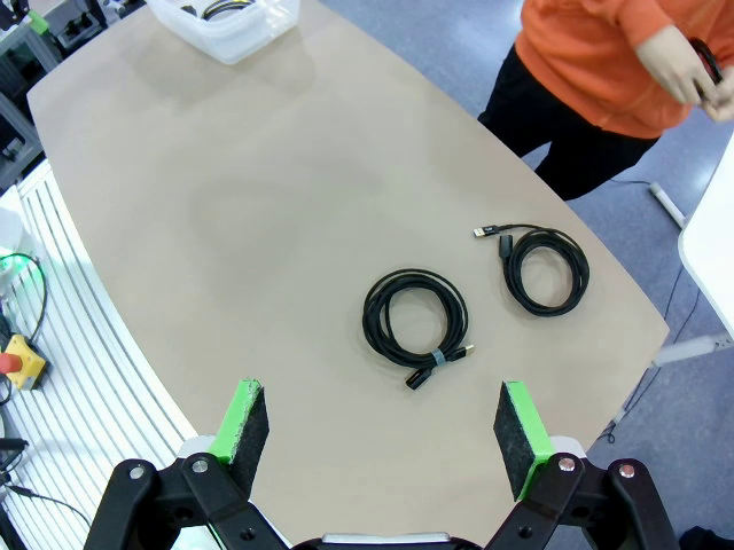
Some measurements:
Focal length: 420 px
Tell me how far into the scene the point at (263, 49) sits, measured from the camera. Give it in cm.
Approx. 64.3 cm
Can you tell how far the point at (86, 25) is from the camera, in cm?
Approx. 177.6 cm
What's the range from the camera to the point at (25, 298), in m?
Approx. 0.647 m
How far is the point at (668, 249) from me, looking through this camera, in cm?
Approx. 155.4 cm
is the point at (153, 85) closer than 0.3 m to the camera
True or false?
False
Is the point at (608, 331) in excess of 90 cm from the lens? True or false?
False
